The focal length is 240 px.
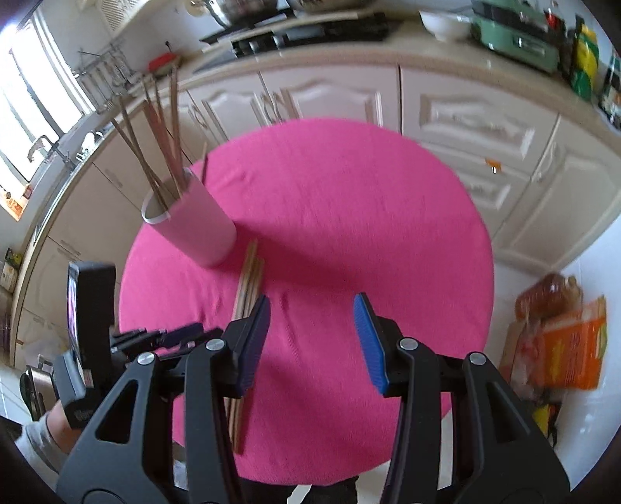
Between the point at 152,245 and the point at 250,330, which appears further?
the point at 152,245

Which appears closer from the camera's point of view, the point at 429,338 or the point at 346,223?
the point at 429,338

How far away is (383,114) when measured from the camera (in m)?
0.537

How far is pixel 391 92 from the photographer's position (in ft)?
1.537

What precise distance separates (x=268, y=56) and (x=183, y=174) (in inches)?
20.49

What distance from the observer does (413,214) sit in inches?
10.45

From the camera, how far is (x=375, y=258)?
0.819ft

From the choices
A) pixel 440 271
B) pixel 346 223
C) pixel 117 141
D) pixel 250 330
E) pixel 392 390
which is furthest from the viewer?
pixel 117 141

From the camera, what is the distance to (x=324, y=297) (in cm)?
24.1

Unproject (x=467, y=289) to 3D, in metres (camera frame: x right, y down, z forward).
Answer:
(0.160, 0.051, 0.206)

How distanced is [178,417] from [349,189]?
366 mm

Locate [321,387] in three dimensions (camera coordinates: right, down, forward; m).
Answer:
(0.008, 0.139, 0.194)

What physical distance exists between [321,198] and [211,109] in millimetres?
785

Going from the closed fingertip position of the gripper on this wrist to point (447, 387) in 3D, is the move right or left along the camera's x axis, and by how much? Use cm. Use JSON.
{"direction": "right", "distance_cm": 4.6}

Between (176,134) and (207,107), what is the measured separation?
75.9cm

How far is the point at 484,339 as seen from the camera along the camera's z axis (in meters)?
0.174

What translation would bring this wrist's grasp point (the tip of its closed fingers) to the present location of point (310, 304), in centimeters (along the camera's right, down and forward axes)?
(-0.3, 3.0, 11.2)

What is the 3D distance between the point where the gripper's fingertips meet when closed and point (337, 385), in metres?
0.120

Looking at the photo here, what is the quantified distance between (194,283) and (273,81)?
23.36 inches

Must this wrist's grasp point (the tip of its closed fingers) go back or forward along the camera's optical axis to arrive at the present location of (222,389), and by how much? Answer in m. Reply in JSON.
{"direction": "back", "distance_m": 0.067}

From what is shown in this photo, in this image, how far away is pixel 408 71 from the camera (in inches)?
15.62

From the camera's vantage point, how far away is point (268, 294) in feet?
0.844

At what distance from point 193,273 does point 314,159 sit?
243 mm

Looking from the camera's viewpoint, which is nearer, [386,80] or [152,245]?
[152,245]

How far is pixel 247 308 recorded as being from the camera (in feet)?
0.827

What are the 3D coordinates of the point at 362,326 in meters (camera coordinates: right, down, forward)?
(0.022, 0.039, 0.101)

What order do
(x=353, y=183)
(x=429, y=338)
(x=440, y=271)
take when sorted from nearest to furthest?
1. (x=429, y=338)
2. (x=440, y=271)
3. (x=353, y=183)
